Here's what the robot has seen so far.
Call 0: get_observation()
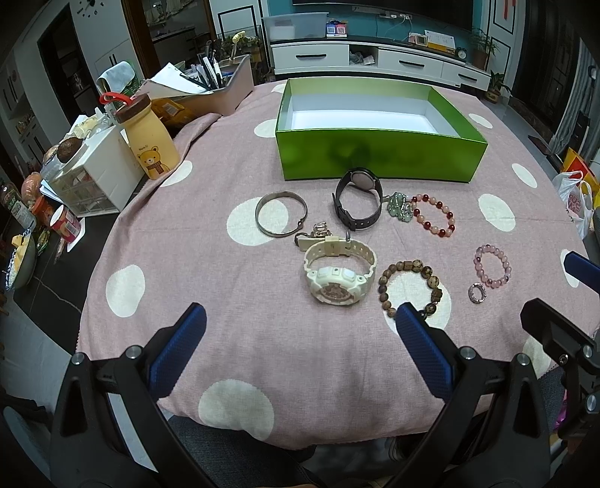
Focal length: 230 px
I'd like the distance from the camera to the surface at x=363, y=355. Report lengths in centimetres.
17.1 centimeters
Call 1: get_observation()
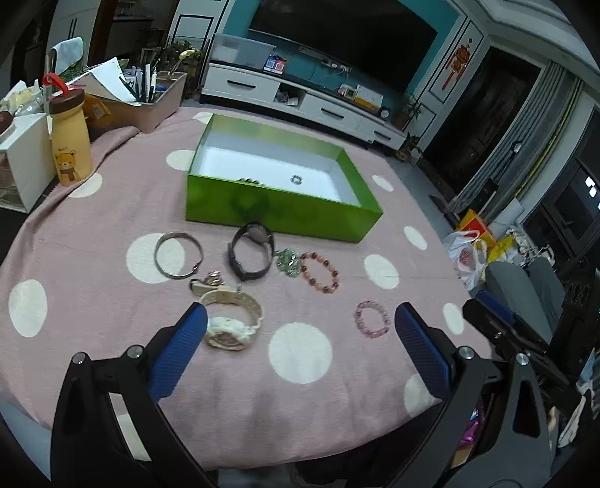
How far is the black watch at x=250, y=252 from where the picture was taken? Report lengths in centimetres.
28.6 centimeters
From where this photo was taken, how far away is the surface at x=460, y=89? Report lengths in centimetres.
189.0 centimeters
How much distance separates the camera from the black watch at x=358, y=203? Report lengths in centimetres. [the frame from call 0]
26.1 centimeters
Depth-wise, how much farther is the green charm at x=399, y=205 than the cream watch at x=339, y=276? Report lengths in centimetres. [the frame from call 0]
7.6 centimeters
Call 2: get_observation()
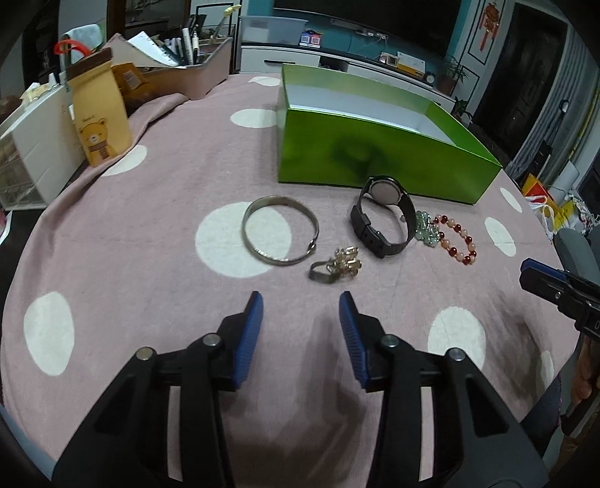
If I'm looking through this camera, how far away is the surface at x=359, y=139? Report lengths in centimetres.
17.7 centimeters
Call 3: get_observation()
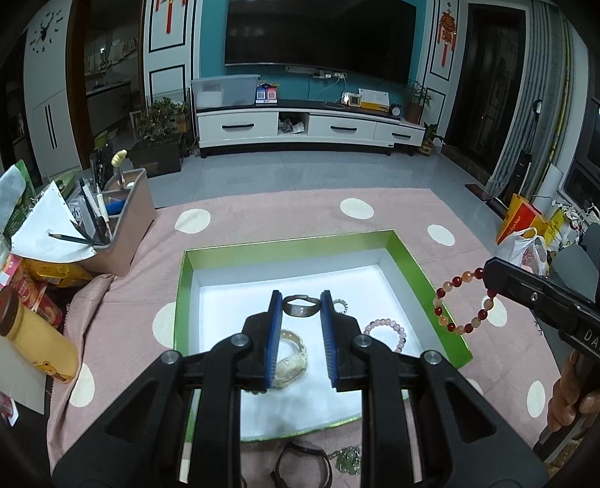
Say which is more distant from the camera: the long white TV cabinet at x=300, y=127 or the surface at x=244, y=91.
the long white TV cabinet at x=300, y=127
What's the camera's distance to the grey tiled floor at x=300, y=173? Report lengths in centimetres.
152.0 centimeters
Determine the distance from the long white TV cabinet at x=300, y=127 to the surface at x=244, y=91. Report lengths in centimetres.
53.9 centimeters
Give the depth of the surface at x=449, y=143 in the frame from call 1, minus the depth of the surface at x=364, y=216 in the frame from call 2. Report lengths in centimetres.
232.1 centimeters
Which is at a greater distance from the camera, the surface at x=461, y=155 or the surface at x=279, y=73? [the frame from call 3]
the surface at x=461, y=155
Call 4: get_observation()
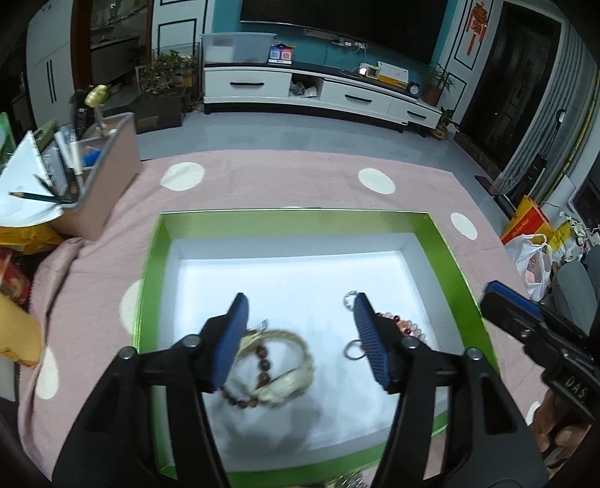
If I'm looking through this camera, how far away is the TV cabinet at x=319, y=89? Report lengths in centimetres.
144.8 centimeters
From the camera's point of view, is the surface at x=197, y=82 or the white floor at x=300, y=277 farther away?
the surface at x=197, y=82
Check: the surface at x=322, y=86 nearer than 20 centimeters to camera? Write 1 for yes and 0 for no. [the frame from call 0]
0
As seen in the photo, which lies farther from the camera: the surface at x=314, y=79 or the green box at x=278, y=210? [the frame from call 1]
the surface at x=314, y=79
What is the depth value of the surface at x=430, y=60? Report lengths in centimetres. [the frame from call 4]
138.9 centimeters
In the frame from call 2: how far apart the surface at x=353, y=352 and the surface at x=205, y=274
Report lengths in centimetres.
10.6 centimeters
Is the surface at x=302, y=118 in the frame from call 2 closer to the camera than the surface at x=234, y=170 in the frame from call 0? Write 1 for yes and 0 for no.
1
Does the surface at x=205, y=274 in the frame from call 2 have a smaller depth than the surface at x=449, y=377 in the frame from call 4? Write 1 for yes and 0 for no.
0
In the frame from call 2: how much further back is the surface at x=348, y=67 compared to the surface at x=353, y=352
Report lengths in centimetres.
134.4 centimeters
